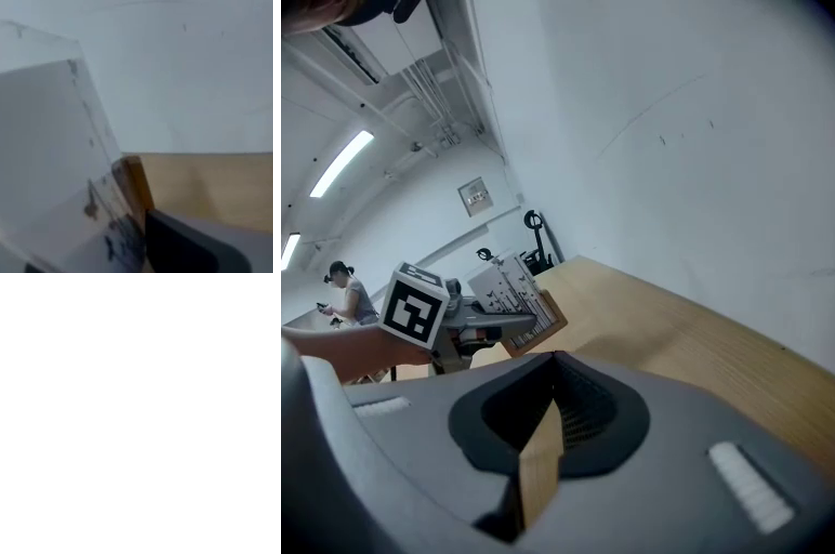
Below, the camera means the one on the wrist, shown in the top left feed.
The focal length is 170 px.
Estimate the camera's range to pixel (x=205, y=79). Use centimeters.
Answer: 29.6
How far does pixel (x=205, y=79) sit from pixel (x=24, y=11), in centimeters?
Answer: 40.8
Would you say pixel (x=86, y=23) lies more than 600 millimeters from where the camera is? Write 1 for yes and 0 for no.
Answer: 0
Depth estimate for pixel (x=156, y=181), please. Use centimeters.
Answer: 30.0
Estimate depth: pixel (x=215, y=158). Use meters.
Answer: 0.342
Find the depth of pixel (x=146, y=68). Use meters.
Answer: 0.299
